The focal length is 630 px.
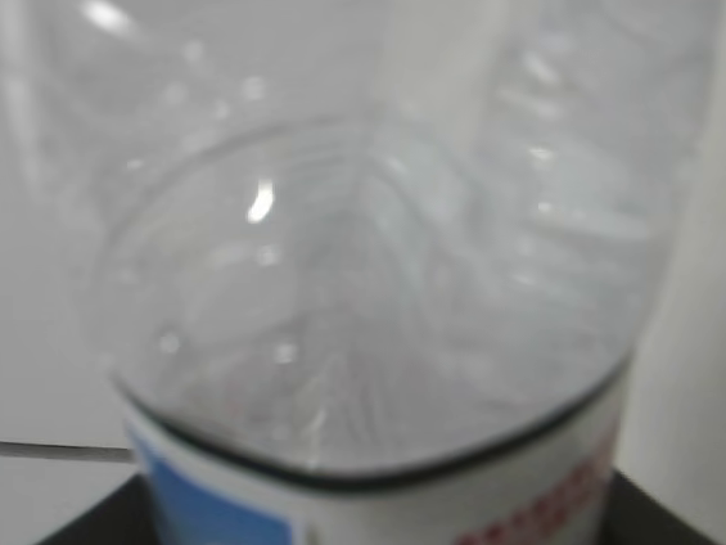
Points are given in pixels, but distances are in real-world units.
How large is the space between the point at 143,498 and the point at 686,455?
0.592 ft

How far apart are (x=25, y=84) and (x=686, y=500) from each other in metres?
0.308

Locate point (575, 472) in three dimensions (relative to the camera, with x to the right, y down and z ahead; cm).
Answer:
(3.0, 2.8, 9.0)

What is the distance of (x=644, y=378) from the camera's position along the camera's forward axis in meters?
0.229

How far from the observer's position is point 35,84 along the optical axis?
286 millimetres

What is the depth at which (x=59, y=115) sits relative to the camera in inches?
11.53

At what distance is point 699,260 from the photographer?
204mm

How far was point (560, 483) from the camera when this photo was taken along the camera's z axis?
9.0 cm

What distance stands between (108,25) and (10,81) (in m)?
0.049

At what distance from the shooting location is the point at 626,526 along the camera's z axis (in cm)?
7.7

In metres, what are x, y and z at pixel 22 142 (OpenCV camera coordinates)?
(-0.155, -0.059, 0.291)

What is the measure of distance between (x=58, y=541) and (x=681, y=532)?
0.072 metres

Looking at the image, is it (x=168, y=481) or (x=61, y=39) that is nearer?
(x=168, y=481)

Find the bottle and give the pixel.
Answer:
[387, 289]

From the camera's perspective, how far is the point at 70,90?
291 millimetres

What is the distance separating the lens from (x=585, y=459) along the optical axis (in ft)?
0.312

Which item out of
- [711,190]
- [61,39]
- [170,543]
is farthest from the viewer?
[61,39]
